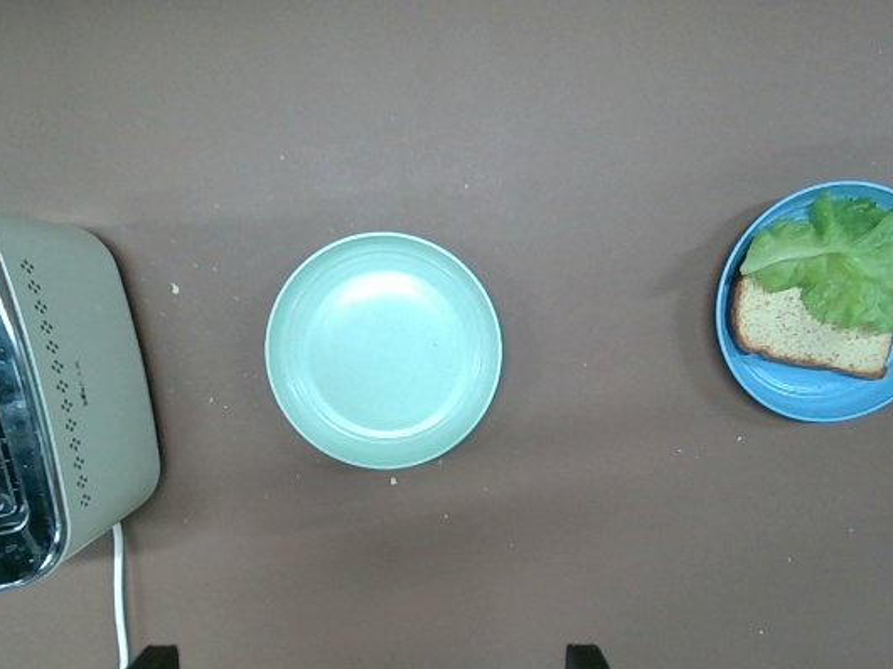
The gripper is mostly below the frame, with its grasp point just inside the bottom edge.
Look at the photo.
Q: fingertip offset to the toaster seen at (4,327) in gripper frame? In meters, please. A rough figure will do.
0.24 to the left; 0.09 up; 0.23 forward
